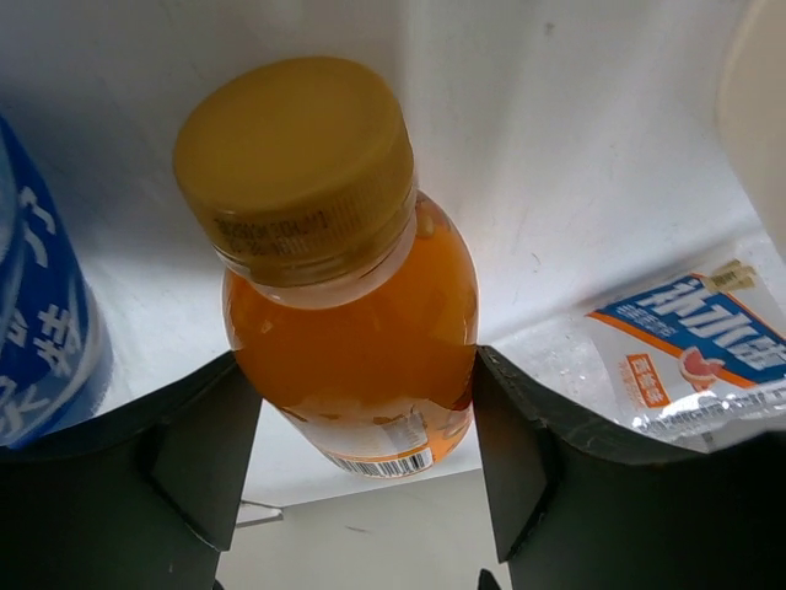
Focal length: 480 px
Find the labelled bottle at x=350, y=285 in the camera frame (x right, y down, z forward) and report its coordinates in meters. (-0.006, -0.003, 0.091)
